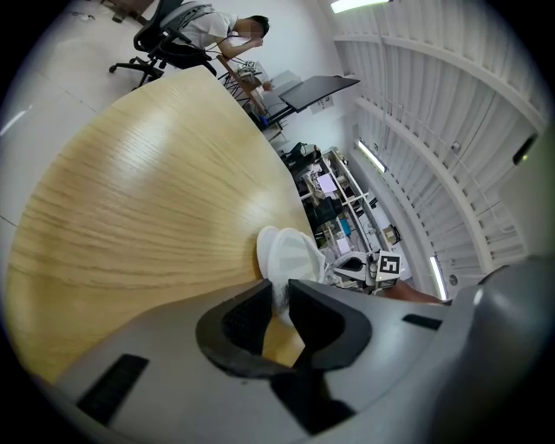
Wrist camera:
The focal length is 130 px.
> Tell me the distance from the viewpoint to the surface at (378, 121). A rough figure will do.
2.20 m.
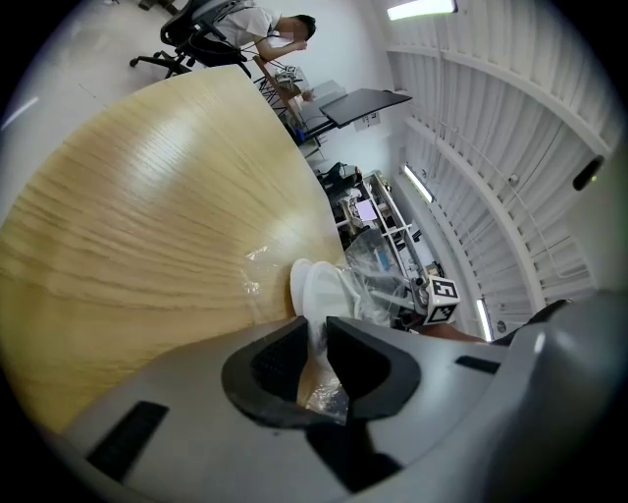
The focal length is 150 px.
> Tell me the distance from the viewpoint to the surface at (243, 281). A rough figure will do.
0.10 m.
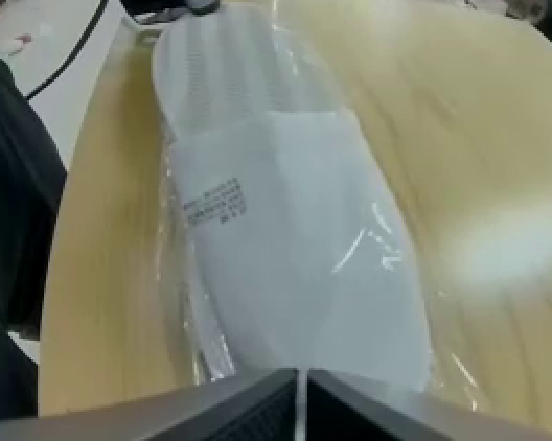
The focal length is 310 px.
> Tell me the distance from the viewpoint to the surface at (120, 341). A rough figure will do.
0.13 m.
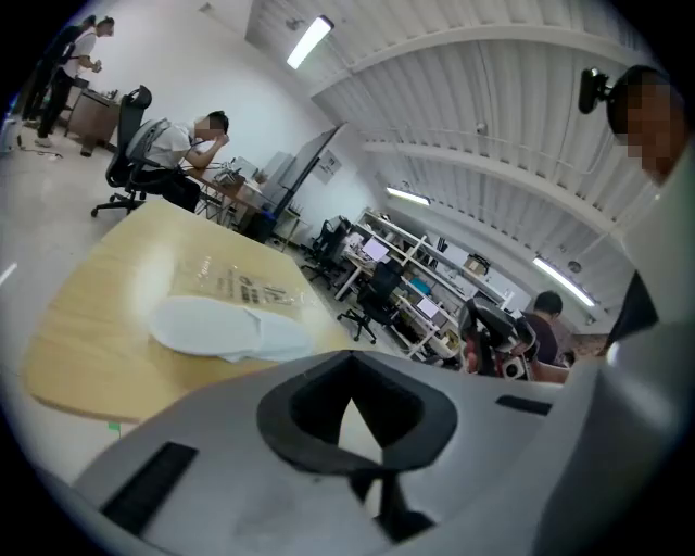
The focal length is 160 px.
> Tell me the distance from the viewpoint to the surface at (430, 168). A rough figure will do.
2.53 m.
